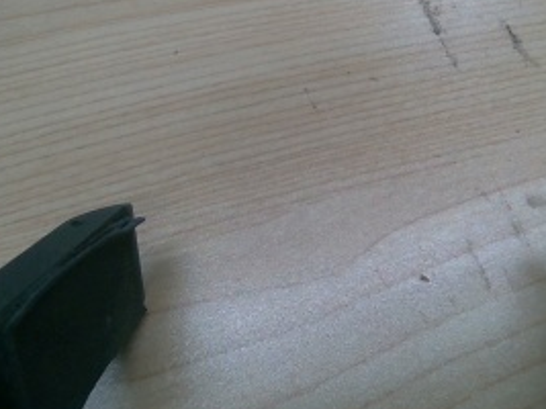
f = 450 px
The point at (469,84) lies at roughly 0.134 m from the camera.
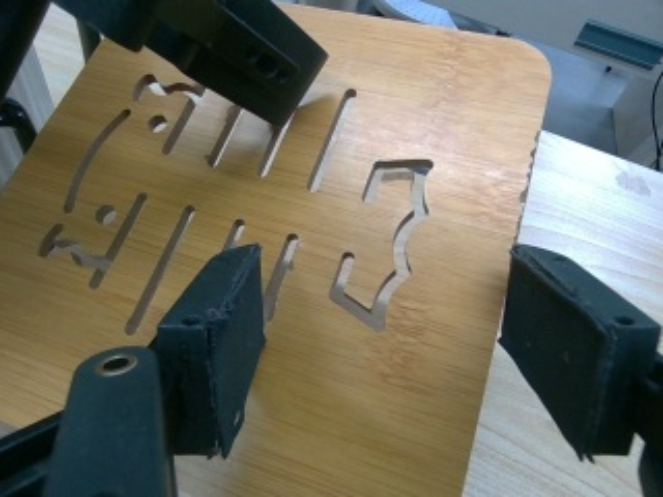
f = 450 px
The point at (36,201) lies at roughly 0.115 m from the camera.
